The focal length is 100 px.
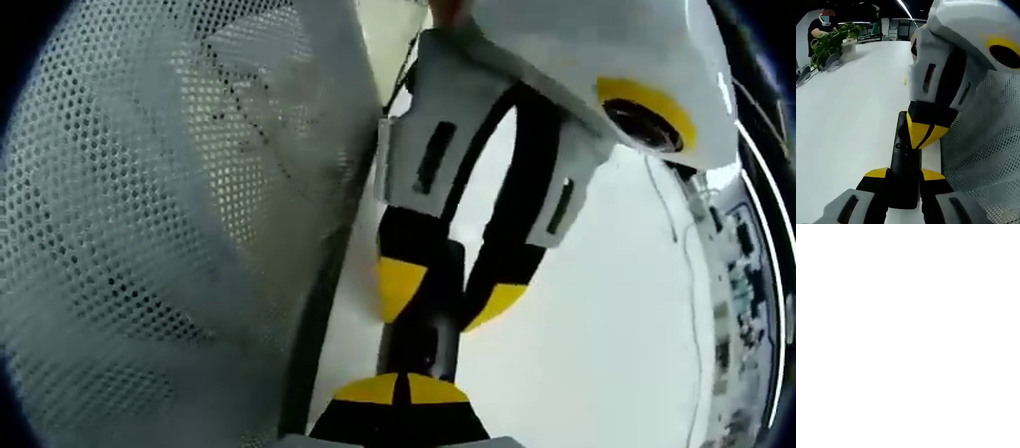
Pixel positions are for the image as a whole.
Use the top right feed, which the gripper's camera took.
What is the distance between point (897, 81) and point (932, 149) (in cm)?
20.2

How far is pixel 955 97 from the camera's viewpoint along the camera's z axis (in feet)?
0.284

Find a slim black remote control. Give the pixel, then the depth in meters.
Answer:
(902, 161), 0.112 meters

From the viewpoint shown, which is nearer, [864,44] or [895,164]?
[895,164]

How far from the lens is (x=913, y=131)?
0.097 m

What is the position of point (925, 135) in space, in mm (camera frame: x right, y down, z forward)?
(20, 26, 108)

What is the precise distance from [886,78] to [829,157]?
0.253 metres

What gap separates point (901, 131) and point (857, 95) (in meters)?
0.156

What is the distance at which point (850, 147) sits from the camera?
0.131m

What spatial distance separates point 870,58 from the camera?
0.452 metres

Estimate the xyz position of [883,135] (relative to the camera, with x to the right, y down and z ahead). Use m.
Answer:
(-0.040, 0.037, 0.153)

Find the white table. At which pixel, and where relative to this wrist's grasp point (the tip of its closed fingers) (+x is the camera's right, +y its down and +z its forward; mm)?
(835, 121), offset (-145, -46, 43)

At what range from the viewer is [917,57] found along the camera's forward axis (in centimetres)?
6.5

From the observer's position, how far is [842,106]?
0.193 metres

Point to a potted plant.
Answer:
(830, 42)

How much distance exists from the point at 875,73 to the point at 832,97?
15.9cm

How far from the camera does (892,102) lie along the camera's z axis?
20.7 centimetres

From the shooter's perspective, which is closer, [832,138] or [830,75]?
[832,138]

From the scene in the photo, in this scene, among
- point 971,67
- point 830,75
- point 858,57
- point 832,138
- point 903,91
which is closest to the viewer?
point 971,67

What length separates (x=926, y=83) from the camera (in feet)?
0.259

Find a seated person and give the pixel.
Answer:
(823, 23)
